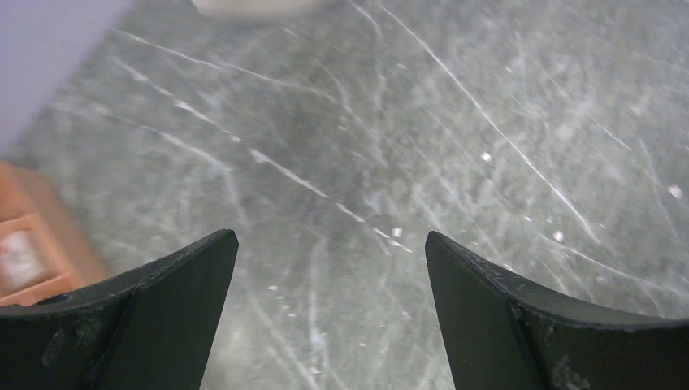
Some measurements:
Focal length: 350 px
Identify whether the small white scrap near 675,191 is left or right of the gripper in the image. Right
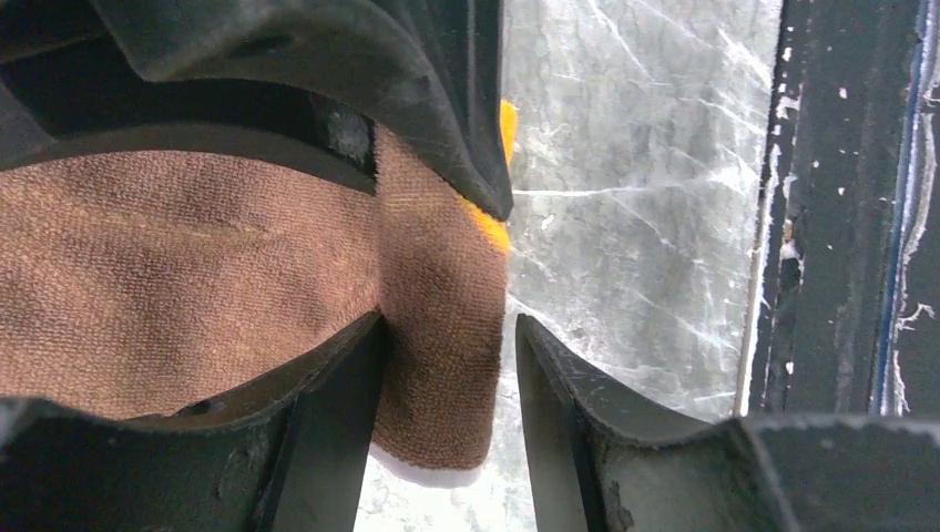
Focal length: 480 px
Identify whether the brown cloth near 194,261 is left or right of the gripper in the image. Left
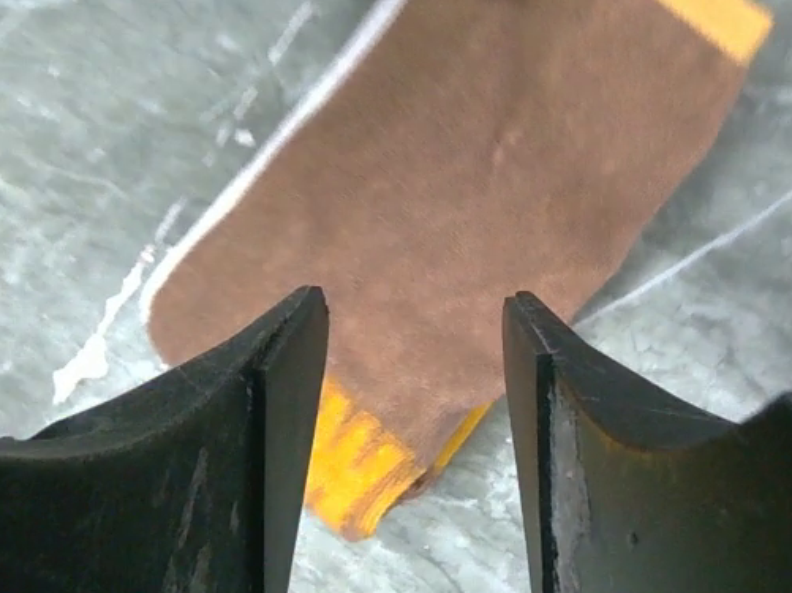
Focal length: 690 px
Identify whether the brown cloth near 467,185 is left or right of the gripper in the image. Right
